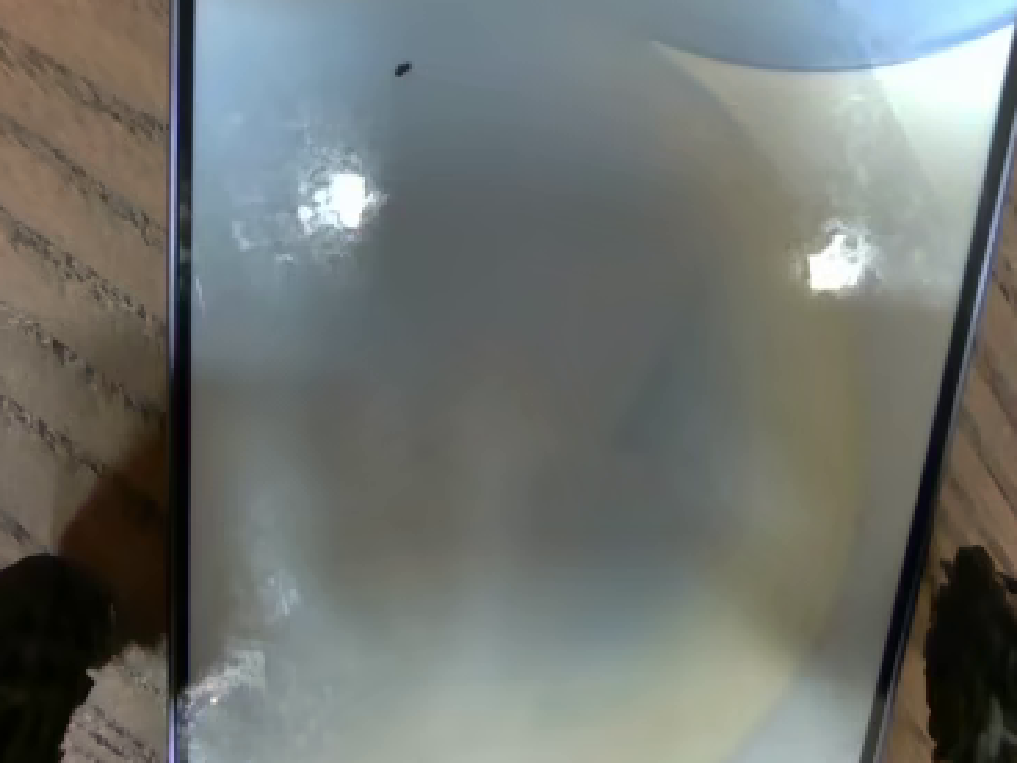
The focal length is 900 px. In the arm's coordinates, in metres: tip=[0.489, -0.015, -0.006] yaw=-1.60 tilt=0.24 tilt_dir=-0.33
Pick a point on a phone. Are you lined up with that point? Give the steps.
Phone: at (606, 37)
Where the gripper would land: (510, 609)
Error right in the image: about 0.008 m
Error up in the image: about 0.058 m
Image right, in the arm's axes = (cos(yaw), sin(yaw)) = (cos(-1.60), sin(-1.60)) = (-0.029, -1.000)
Image up, in the arm's axes = (-sin(yaw), cos(yaw)) = (1.000, -0.029)
Move = error right * image right + error up * image up = 0.008 * (-0.029, -1.000) + 0.058 * (1.000, -0.029) = (0.058, -0.010) m
Goal = tip + move = (0.489, -0.015) + (0.058, -0.010) = (0.547, -0.025) m
Length of the move = sqrt(0.058^2 + (-0.010)^2) = 0.059 m
Lined up (within 0.02 m)? 0.059 >= 0.02, so no
